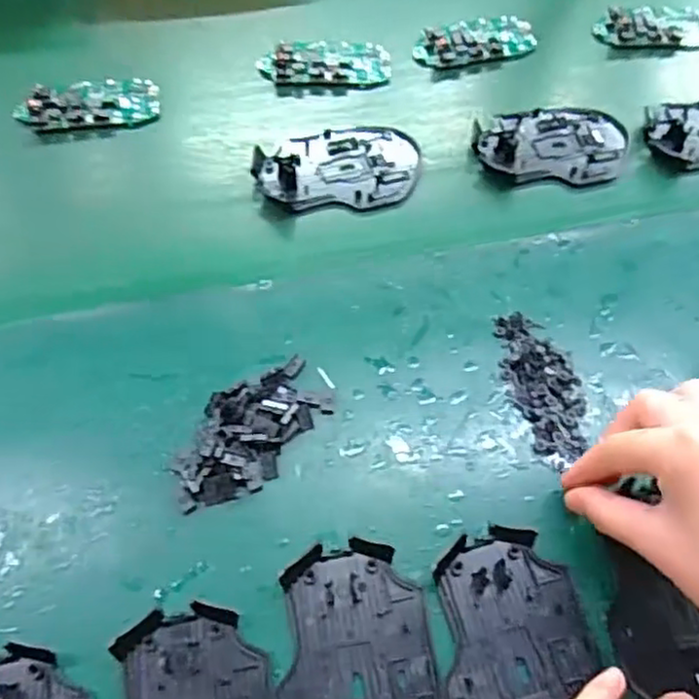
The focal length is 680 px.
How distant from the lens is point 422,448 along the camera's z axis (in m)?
0.372

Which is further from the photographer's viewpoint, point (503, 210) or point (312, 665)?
point (503, 210)

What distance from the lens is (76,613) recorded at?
0.326 metres

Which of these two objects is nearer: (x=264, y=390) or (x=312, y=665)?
(x=312, y=665)

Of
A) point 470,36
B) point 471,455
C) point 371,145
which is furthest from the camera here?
point 470,36

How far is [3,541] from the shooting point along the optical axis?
0.337m

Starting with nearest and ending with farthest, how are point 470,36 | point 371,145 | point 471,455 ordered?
point 471,455 < point 371,145 < point 470,36

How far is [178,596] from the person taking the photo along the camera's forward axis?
1.088ft

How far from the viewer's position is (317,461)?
364 millimetres

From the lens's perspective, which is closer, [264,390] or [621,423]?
[621,423]

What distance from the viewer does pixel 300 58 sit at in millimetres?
518

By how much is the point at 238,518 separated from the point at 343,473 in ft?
0.193

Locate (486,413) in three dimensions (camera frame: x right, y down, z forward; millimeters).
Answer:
(77, 36, 384)

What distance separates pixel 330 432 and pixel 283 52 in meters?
0.308

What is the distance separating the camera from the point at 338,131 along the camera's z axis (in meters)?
0.491

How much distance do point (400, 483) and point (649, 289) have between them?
8.28 inches

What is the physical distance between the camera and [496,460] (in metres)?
0.371

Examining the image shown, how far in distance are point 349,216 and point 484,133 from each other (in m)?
0.125

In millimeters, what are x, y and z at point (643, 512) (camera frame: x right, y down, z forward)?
(129, 71, 299)

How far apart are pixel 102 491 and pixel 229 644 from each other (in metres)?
0.102

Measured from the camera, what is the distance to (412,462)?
368mm

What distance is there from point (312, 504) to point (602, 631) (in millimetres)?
153

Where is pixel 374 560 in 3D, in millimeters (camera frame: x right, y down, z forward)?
(12, 105, 339)
